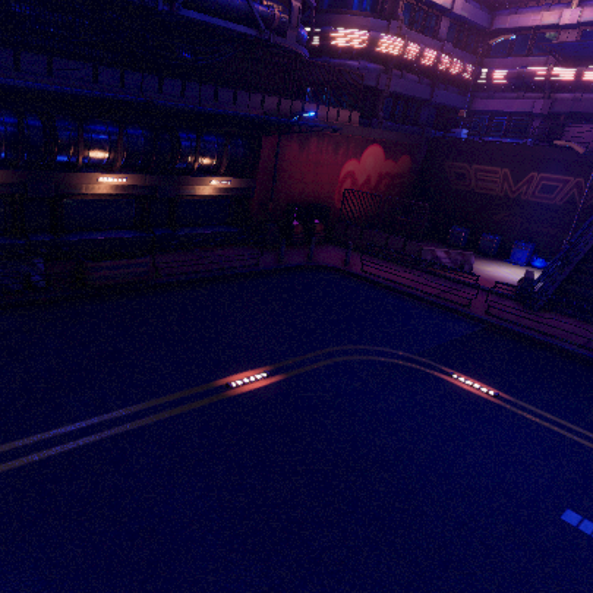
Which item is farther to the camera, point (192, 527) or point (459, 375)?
point (459, 375)

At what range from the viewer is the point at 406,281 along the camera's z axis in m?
20.2

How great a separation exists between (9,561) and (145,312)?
28.2 ft

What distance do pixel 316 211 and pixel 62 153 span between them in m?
12.6

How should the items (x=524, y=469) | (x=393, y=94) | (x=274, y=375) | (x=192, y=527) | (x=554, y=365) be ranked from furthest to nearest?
(x=393, y=94) > (x=554, y=365) > (x=274, y=375) > (x=524, y=469) > (x=192, y=527)

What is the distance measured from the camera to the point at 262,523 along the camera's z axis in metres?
6.68

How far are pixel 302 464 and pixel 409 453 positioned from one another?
218cm

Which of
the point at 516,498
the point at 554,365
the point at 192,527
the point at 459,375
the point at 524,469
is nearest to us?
the point at 192,527

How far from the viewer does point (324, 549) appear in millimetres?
6464

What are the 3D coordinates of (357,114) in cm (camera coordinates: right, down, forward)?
(304, -957, 2585)

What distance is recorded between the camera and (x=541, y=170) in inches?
1072

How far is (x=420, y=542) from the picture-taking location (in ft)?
22.8

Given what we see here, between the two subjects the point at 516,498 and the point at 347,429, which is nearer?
the point at 516,498

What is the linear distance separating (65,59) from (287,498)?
15.1 meters

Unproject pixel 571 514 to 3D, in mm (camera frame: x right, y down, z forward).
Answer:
(4422, 3592, 8212)

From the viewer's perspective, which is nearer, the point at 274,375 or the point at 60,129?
the point at 274,375

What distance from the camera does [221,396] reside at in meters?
9.74

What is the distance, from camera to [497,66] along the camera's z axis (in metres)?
32.3

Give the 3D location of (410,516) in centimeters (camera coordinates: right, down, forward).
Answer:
(171, 341, 743)

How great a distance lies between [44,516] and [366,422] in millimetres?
6186

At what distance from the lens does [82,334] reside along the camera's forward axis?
1135 cm

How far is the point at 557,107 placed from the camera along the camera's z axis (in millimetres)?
30413

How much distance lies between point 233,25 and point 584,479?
17224 mm
